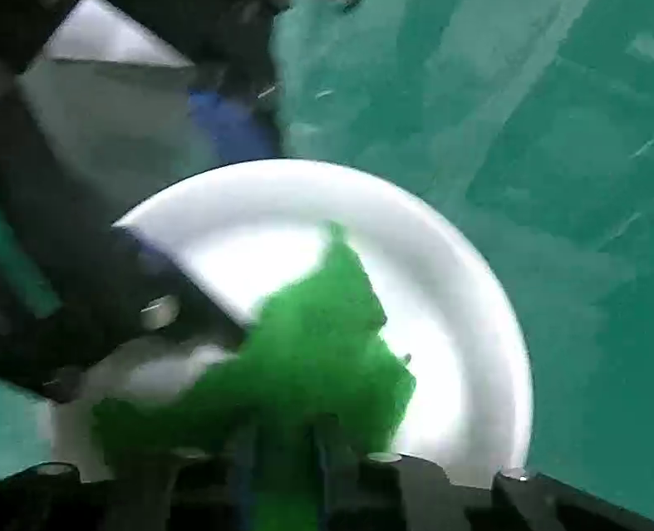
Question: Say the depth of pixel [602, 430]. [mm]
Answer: 201 millimeters

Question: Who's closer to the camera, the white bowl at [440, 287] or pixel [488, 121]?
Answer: The white bowl at [440, 287]

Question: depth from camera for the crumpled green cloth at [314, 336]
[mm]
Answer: 170 millimeters

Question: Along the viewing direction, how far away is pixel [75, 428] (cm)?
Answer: 13.7 centimeters

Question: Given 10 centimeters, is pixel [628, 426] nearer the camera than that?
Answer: No

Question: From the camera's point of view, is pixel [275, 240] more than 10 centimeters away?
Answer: Yes

